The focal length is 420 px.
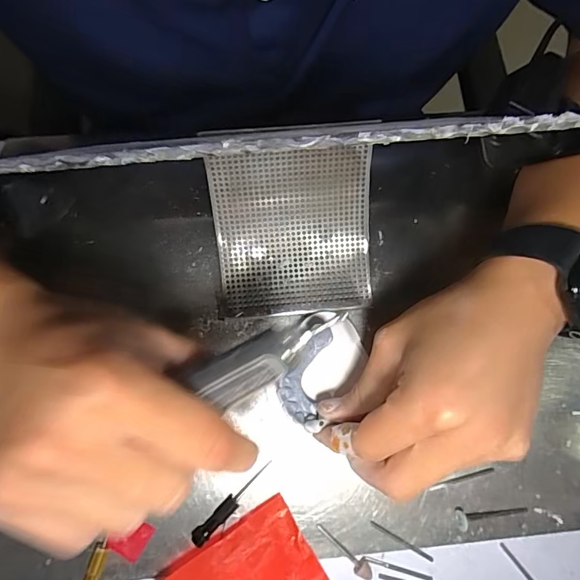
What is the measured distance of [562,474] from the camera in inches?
10.59

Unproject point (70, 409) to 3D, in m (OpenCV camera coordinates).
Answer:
(-0.071, 0.039, 0.137)

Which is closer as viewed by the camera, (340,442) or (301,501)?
(340,442)

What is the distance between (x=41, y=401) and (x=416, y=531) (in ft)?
0.756

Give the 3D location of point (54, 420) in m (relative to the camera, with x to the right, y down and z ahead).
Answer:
(-0.075, 0.042, 0.135)

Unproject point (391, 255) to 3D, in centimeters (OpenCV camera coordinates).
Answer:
(7.0, -2.4, 29.3)

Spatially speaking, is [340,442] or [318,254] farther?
[318,254]

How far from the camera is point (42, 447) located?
13.4 cm

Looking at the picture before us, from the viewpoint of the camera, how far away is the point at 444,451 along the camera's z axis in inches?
7.40

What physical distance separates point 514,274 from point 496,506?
0.157 meters

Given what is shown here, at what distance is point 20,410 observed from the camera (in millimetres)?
139

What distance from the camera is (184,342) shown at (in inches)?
7.54

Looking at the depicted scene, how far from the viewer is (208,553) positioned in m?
0.246

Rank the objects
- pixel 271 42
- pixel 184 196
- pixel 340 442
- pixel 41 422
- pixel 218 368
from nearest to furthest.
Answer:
pixel 41 422 → pixel 218 368 → pixel 340 442 → pixel 271 42 → pixel 184 196

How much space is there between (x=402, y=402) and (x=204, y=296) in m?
0.151

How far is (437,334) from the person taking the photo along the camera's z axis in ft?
0.646

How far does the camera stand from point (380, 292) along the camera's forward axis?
291 millimetres

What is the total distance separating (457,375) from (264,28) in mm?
209

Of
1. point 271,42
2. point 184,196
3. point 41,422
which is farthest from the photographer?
point 184,196

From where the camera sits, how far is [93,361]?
0.473ft

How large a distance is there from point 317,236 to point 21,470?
0.647 feet

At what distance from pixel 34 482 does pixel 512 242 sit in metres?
0.233

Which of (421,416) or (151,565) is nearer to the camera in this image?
(421,416)
